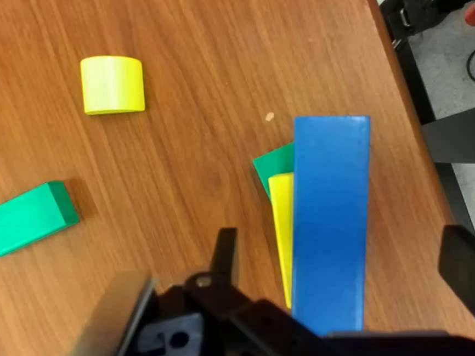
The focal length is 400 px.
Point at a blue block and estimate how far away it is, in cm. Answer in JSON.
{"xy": [331, 137], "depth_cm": 18.1}
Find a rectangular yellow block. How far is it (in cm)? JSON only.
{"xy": [282, 203], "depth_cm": 20.0}
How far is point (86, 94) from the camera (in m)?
0.25
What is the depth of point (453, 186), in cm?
111.3
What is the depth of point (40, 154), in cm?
26.8
